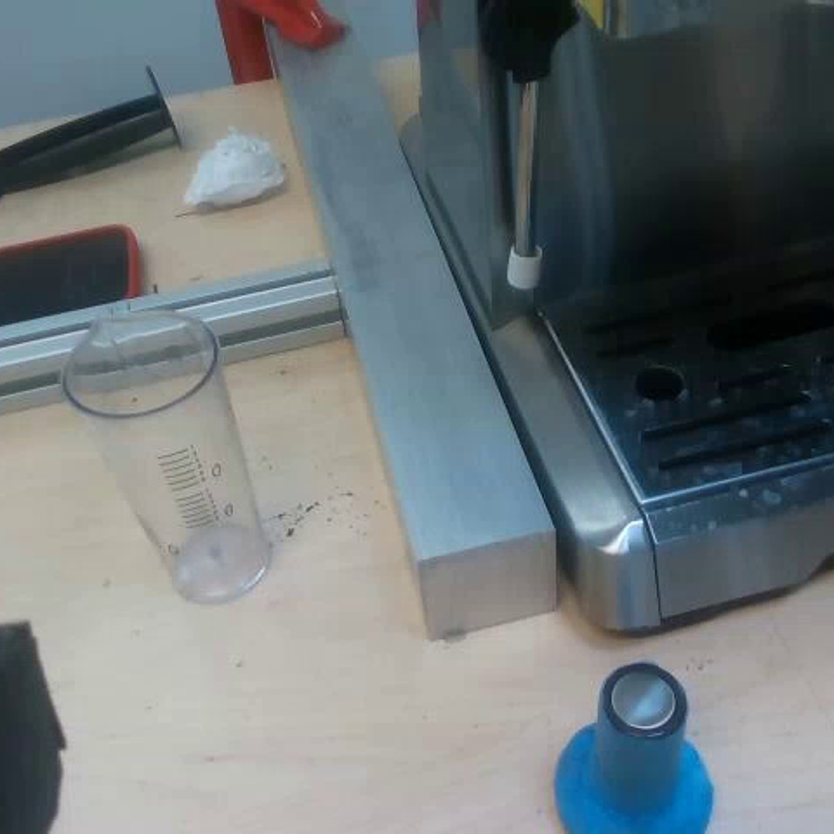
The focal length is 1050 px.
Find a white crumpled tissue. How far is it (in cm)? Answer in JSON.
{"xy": [237, 169], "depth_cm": 60.5}
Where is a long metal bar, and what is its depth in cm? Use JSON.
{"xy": [407, 384], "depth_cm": 42.6}
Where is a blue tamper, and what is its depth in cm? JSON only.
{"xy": [636, 760], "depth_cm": 30.5}
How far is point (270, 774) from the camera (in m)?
0.37
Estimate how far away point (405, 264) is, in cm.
48.2
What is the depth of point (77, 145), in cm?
64.1
